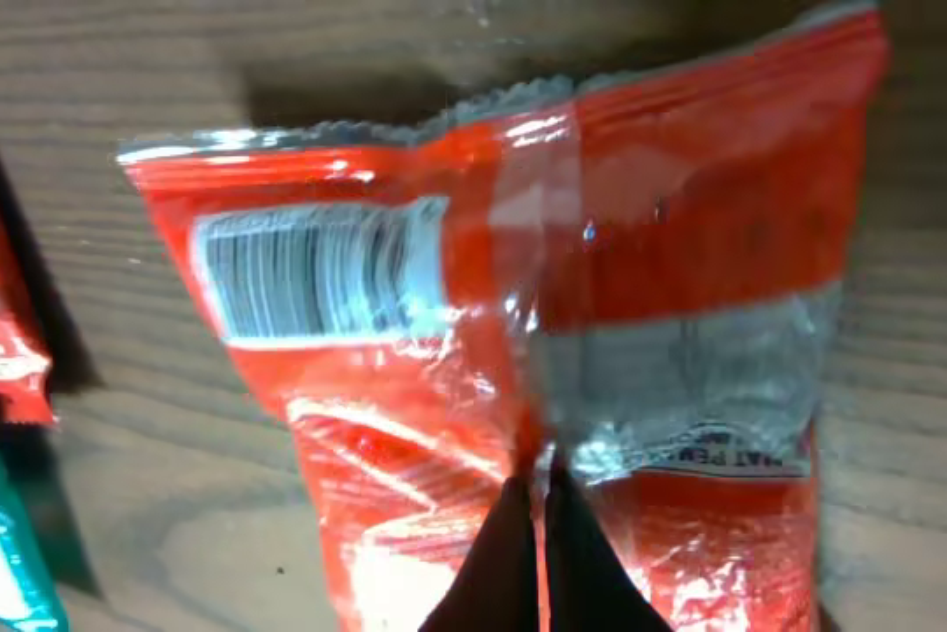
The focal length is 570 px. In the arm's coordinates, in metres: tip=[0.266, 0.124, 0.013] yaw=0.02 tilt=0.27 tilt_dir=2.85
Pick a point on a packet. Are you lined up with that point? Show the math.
Packet: pixel (507, 280)
Spot straight below the gripper: (555, 441)
Offset right in the image ≈ -0.002 m
Offset up in the image ≈ 0.043 m
Image right, in the arm's axes = (cos(yaw), sin(yaw)) = (cos(0.02), sin(0.02)) = (1.000, 0.020)
Image up, in the arm's axes = (-sin(yaw), cos(yaw)) = (-0.020, 1.000)
Move = offset right × image right + offset up × image up = -0.002 × (1.000, 0.020) + 0.043 × (-0.020, 1.000) = (-0.003, 0.043) m
Goal = tip + move = (0.266, 0.124) + (-0.003, 0.043) = (0.263, 0.167) m
Distance to move = √((-0.003)² + 0.043²) = 0.043 m
Lined up (within 0.02 m)? 0.043 ≥ 0.02, so no
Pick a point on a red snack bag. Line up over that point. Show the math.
Red snack bag: pixel (9, 359)
Spot straight below the gripper: (555, 441)
Offset right in the image ≈ -0.135 m
Offset up in the image ≈ 0.007 m
Image right, in the arm's axes = (cos(yaw), sin(yaw)) = (cos(0.02), sin(0.02)) = (1.000, 0.020)
Image up, in the arm's axes = (-sin(yaw), cos(yaw)) = (-0.020, 1.000)
Move = offset right × image right + offset up × image up = -0.135 × (1.000, 0.020) + 0.007 × (-0.020, 1.000) = (-0.135, 0.004) m
Goal = tip + move = (0.266, 0.124) + (-0.135, 0.004) = (0.131, 0.128) m
Distance to move = √((-0.135)² + 0.004²) = 0.135 m
Lined up before the move (within 0.02 m)? 0.135 ≥ 0.02, so no
